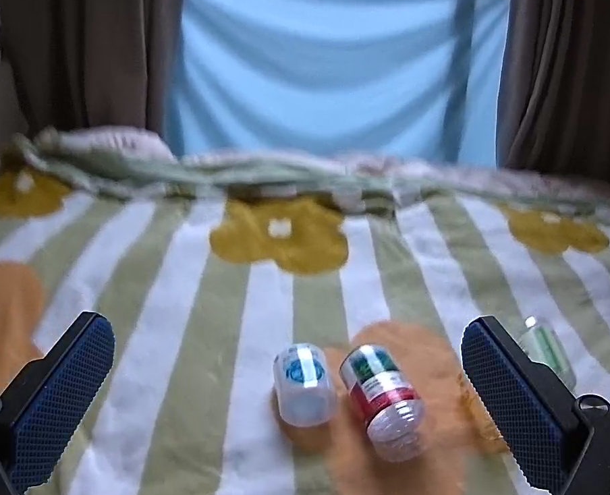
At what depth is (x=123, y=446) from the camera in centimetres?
35.5

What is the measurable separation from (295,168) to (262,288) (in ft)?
1.258

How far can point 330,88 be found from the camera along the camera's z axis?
4.109ft

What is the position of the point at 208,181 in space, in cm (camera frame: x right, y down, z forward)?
(-20.3, -13.7, 84.9)

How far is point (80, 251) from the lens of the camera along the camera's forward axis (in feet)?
1.997

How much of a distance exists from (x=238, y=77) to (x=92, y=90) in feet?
1.513

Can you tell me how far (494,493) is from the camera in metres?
0.326

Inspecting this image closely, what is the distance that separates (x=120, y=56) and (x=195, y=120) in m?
0.350

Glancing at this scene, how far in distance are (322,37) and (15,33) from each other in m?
0.991

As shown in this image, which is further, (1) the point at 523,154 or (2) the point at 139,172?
(1) the point at 523,154

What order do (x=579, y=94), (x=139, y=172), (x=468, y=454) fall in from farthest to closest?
1. (x=579, y=94)
2. (x=139, y=172)
3. (x=468, y=454)

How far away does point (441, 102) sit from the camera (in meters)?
1.297

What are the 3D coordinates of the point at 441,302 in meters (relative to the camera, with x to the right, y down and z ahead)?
(0.209, 0.087, 0.611)

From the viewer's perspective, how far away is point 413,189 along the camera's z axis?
35.41 inches

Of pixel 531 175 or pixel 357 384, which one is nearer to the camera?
pixel 357 384

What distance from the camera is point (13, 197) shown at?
67.2 centimetres

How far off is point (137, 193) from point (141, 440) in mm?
570

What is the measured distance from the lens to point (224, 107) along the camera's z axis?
1273mm

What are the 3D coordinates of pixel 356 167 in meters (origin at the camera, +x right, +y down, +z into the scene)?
(0.133, -0.204, 1.048)

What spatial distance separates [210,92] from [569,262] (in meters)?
1.125

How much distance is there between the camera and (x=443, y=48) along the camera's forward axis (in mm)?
1213

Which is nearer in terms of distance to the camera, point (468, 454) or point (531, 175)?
point (468, 454)

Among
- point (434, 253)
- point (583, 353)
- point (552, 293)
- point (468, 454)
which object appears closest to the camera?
point (468, 454)
